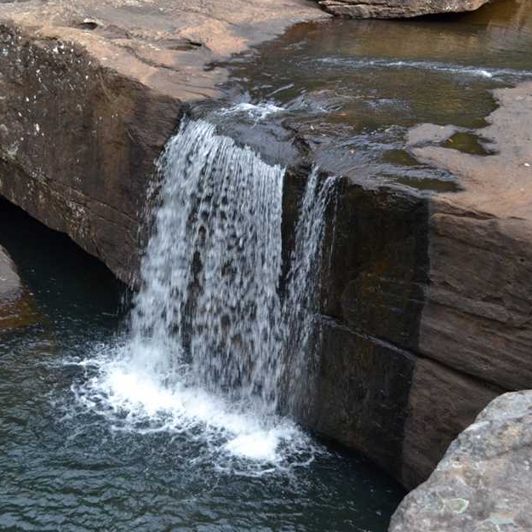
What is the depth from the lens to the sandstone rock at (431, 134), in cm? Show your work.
Opposite edges: (405, 135), (458, 130)
True size across the view ≈ 37.7 cm
Size in pixels = sqrt((458 - 405)^2 + (135 - 130)^2) = 53 px
Focal length ≈ 830 px
Depth = focal length * true size / size in pixels = 830 * 37.7 / 53 = 590.4 cm
